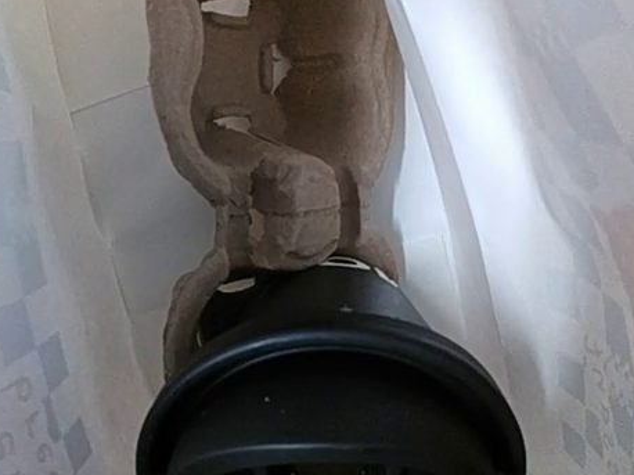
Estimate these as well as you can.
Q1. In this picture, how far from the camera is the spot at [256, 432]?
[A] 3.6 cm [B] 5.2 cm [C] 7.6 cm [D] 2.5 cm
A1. [C]

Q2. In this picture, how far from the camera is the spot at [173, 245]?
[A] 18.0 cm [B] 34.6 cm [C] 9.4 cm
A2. [A]

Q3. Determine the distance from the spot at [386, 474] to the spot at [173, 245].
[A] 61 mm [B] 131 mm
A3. [B]

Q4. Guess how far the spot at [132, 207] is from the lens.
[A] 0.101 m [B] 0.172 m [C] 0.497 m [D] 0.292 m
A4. [B]

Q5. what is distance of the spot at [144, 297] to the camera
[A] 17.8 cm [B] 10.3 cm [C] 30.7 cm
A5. [A]

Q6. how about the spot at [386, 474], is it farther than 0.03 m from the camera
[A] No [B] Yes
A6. [B]

